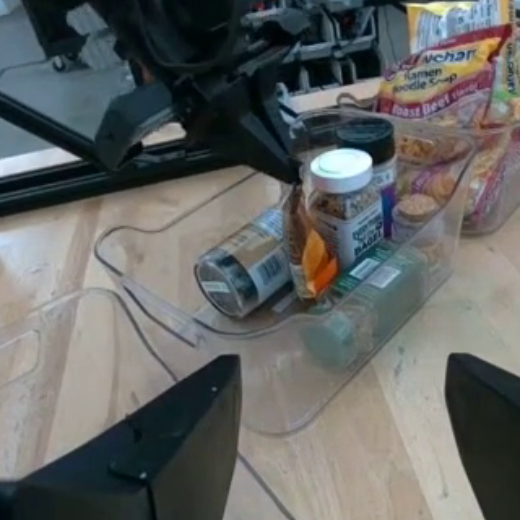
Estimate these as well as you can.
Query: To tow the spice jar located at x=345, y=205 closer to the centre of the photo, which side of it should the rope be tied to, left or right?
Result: left
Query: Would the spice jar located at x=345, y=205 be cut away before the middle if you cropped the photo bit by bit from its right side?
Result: yes
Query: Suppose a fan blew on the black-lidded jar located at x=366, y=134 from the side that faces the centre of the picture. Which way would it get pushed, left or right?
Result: right
